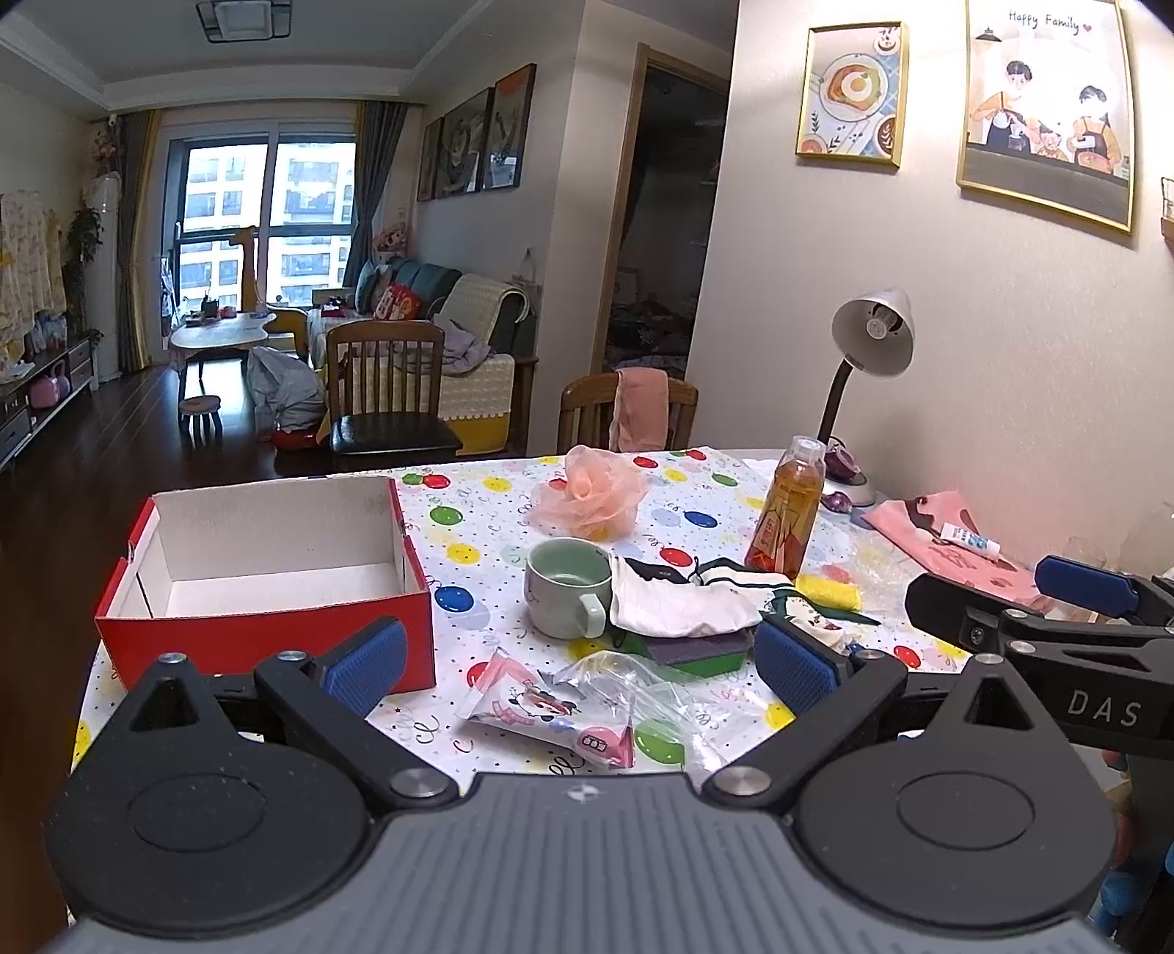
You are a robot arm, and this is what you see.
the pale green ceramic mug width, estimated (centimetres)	8.1
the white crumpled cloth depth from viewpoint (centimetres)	51.9
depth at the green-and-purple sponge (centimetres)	47.7
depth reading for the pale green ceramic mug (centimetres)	47.9
